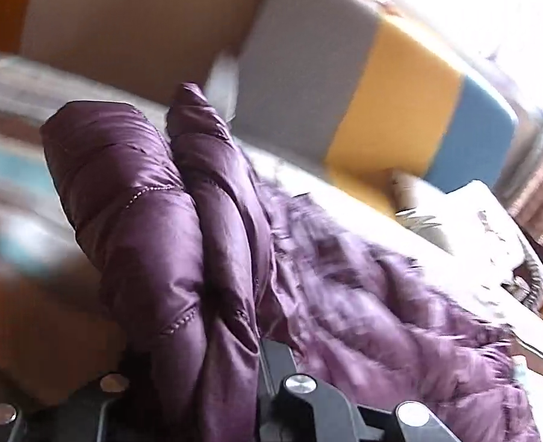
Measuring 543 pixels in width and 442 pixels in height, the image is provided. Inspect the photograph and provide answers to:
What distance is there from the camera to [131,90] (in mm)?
1390

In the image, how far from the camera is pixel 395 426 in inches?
2.71

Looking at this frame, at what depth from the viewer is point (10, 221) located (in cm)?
21.8

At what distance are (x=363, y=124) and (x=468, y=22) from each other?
0.83 m

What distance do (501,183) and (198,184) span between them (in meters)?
1.93

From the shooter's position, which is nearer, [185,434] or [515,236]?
[185,434]

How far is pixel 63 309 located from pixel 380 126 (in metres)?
1.14

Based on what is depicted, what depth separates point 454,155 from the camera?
1.24m

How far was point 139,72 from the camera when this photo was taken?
4.427 feet

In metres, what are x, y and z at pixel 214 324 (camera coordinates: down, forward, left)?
(0.025, 0.085, 0.013)

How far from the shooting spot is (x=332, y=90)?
1.09m

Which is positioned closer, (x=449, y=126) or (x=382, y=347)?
(x=382, y=347)

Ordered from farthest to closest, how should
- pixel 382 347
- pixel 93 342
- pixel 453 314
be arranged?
pixel 453 314 → pixel 382 347 → pixel 93 342

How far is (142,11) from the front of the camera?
47.62 inches

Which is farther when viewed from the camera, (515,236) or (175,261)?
(515,236)

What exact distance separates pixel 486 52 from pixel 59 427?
6.077 ft

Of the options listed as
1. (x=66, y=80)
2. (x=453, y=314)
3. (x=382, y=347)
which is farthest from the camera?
(x=66, y=80)

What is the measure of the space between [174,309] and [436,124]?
1.30 metres

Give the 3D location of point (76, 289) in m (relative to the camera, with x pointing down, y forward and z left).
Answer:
(0.042, 0.201, 0.118)

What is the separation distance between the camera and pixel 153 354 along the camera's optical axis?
7.7cm

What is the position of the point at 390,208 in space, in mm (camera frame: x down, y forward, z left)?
(-37, 1113, -375)

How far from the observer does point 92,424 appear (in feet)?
0.20

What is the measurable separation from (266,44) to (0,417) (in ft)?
3.65
